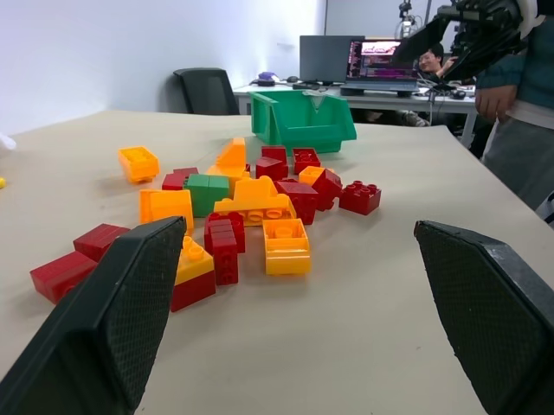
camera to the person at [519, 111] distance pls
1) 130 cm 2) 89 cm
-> 2
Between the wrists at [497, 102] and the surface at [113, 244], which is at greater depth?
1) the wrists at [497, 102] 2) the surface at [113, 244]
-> 1
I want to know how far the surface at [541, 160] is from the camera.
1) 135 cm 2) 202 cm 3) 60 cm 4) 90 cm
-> 4
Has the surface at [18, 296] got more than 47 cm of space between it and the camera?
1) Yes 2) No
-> 2
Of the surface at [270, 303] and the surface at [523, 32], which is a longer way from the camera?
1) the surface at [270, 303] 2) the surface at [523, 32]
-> 2
